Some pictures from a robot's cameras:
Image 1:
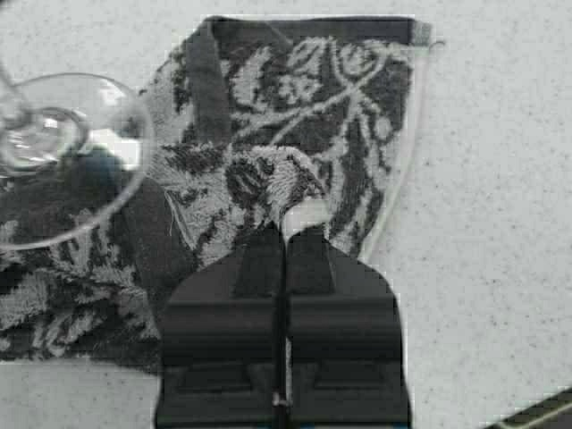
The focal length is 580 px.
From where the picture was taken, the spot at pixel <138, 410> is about 20.6 cm away.
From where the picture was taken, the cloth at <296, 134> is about 26.0 cm away.
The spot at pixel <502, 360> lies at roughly 20.5 cm from the camera.
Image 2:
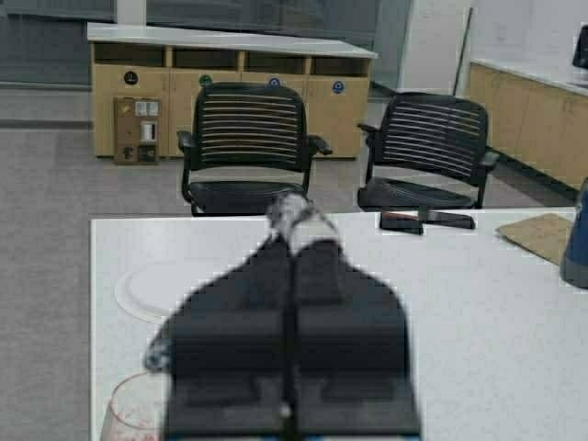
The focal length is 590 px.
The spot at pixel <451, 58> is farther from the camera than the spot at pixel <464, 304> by 437.9 cm.
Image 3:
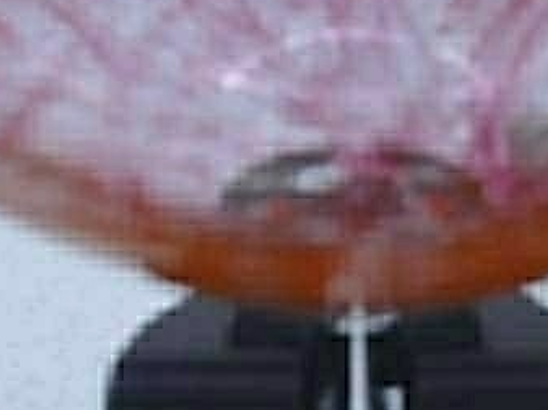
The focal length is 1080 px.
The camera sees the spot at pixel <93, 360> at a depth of 36.2 cm.
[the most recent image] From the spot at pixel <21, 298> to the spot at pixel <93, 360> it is 4.5 cm.
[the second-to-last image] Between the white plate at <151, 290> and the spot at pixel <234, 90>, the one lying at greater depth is the spot at pixel <234, 90>.
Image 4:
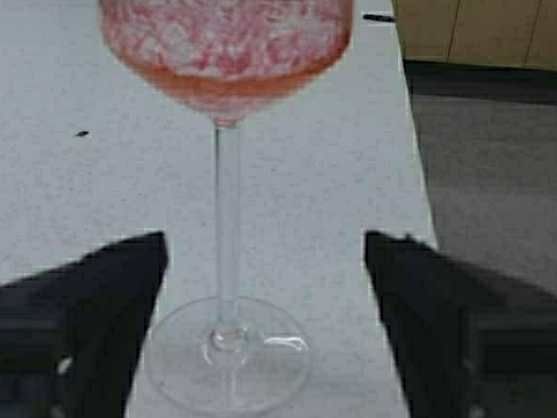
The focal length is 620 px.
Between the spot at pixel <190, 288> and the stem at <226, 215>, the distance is 6.3 cm.
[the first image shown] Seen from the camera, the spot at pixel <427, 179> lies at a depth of 24.4 cm.
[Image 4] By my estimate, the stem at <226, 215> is 23.7 cm from the camera.
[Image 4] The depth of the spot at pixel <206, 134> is 44.5 cm.
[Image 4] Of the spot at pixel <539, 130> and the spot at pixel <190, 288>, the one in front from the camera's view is the spot at pixel <190, 288>.
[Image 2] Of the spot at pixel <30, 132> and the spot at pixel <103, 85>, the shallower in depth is the spot at pixel <103, 85>.
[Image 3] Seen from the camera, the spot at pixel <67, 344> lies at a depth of 36.9 cm.
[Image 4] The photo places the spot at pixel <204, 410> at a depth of 24.0 cm.
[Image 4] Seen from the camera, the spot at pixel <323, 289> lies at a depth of 28.5 cm.
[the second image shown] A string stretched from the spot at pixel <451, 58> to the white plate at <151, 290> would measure 492.8 cm.
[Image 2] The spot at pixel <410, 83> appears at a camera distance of 543.6 cm.
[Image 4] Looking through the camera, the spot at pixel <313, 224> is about 33.6 cm away.
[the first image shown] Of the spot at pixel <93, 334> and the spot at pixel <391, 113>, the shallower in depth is the spot at pixel <93, 334>.
